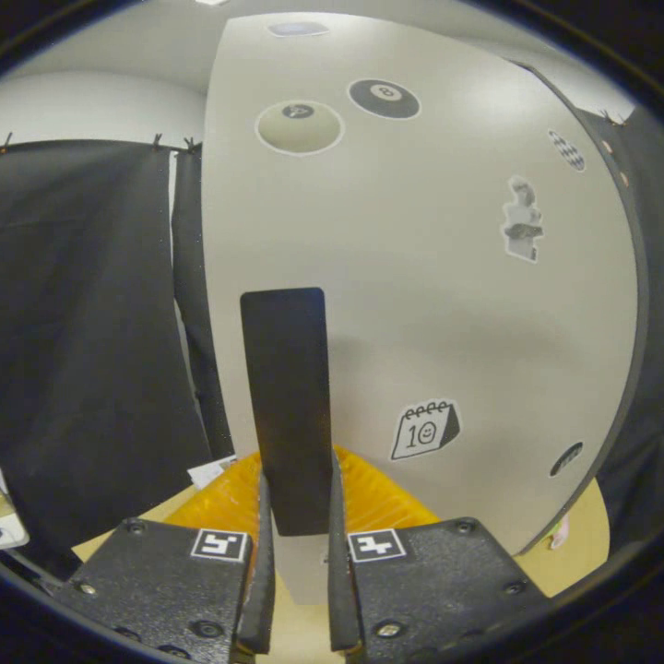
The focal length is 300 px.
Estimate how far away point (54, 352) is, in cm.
75.4
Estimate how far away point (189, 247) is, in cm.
114.5
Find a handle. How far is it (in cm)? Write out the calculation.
Position in the image: (285, 406)
Edges: (254, 415), (330, 411)
Apparent size = sqrt((330 - 254)^2 + (415 - 411)^2) = 76 px
Physical size: about 3.0 cm
Distance = focal length * physical size / apparent size = 300 * 3.0 / 76 = 11.8 cm
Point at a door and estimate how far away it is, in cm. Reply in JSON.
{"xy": [437, 277], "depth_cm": 13.9}
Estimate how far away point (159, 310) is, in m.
1.110
